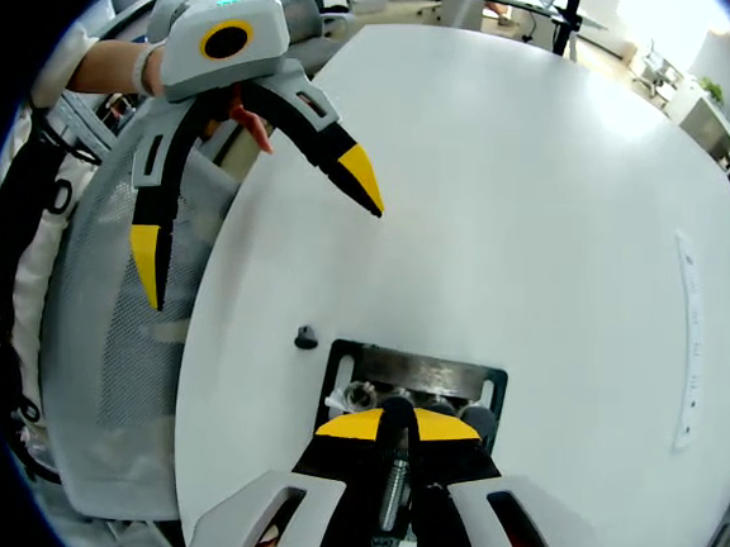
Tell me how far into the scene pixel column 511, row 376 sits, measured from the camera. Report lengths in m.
Approximately 0.168m
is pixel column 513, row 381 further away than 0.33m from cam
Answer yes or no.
No
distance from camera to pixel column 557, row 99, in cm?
Approximately 26.4cm
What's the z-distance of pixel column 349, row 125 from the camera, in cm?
Approximately 27.7cm
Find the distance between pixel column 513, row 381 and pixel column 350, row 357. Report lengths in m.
Approximately 0.126m
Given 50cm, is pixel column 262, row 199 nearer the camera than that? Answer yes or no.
Yes
